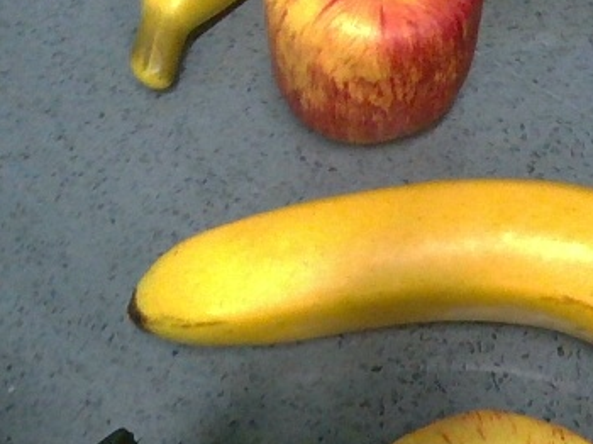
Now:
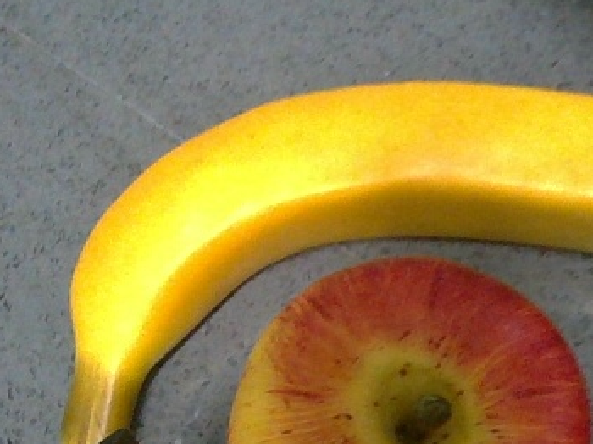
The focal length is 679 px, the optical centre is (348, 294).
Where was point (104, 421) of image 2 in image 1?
[163, 46]
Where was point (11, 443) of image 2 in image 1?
[86, 80]
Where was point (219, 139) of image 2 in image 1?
out of view
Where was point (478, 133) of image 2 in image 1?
out of view
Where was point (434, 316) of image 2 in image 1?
out of view
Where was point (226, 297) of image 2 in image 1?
out of view
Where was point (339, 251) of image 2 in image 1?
out of view
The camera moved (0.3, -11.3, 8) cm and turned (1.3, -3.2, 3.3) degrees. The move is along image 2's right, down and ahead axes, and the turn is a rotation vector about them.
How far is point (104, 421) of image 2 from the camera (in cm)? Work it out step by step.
Same point in image 1: (163, 46)
Lens distortion: small
Without the rotation = (163, 46) rotated by (-1.3, 3.2, -3.3) degrees = (191, 76)
Disparity in y = 76 - 421 = -345 px
Pixels from centre = 76 - 294 = -218 px
Depth = (focal length × move down - pixels from centre × move ahead) / disparity = (679 × (-11.3) - (-218) × 8) / (-345) = (-7672.7 - (-1744)) / (-345) = -5928.7 / (-345) = 17.2 cm
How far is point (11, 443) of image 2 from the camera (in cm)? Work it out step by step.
Same point in image 1: (86, 80)
Lens distortion: small
Without the rotation = (86, 80) rotated by (-1.3, 3.2, -3.3) degrees = (119, 115)
Disparity in y = 115 - 443 = -328 px
Pixels from centre = 115 - 294 = -179 px
Depth = (focal length × move down - pixels from centre × move ahead) / disparity = (679 × (-11.3) - (-179) × 8) / (-328) = (-7672.7 - (-1432)) / (-328) = -6240.7 / (-328) = 19.0 cm
